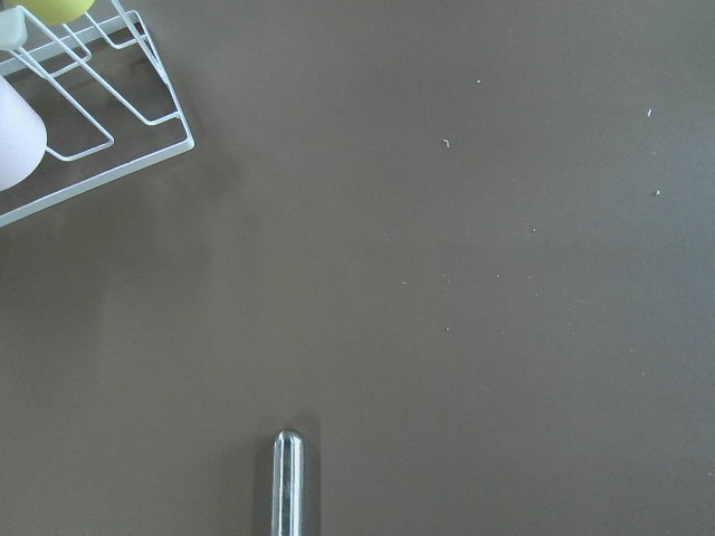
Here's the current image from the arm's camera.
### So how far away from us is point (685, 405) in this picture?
about 396 millimeters

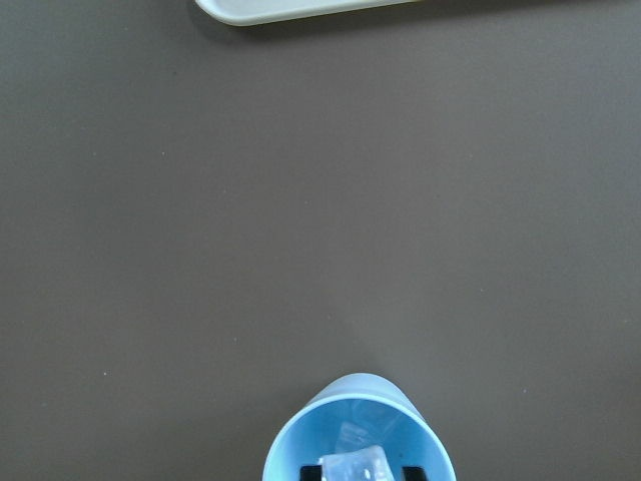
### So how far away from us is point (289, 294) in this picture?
about 272 millimeters

